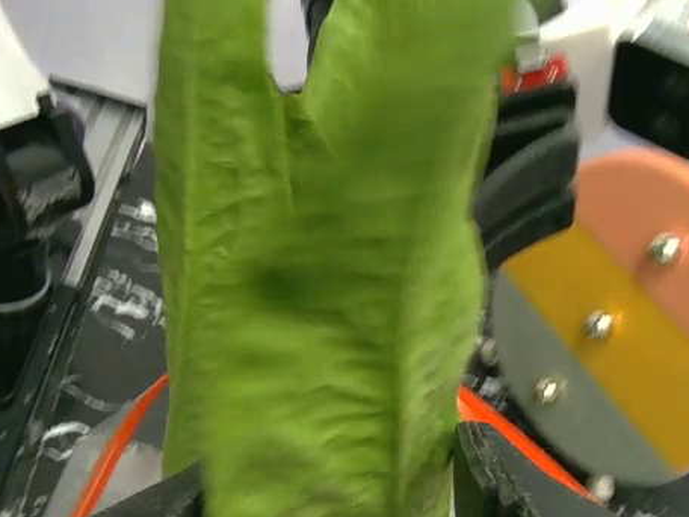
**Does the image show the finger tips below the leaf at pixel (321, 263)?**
Yes.

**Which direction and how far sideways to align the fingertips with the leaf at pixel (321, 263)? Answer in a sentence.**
The side-to-side move that centers the gripper on the leaf at pixel (321, 263) is 0.4 centimetres to the left.

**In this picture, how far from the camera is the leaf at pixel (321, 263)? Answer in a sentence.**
In this image, the depth of the leaf at pixel (321, 263) is roughly 10.1 centimetres.

